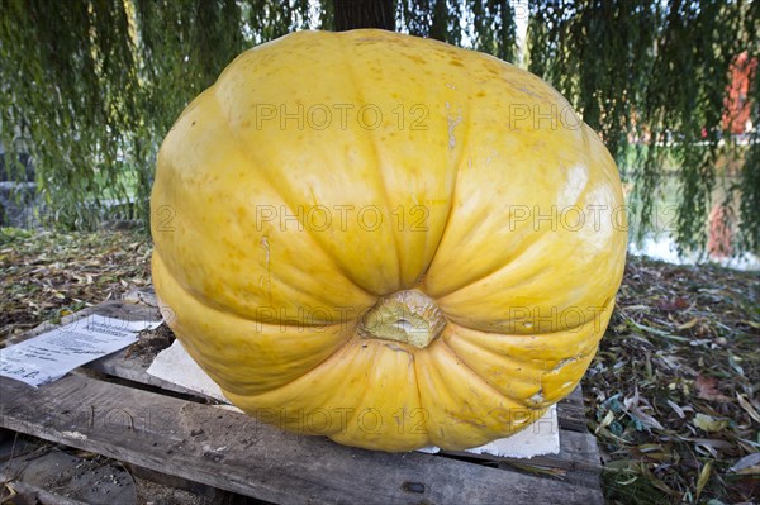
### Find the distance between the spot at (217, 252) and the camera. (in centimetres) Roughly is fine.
96 cm

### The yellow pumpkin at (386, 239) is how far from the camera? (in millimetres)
941 mm

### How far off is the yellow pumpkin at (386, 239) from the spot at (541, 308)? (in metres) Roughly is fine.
0.28 m

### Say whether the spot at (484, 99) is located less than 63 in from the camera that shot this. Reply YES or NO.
YES

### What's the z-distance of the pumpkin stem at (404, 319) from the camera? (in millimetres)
1018 mm

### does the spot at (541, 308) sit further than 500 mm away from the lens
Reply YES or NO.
YES

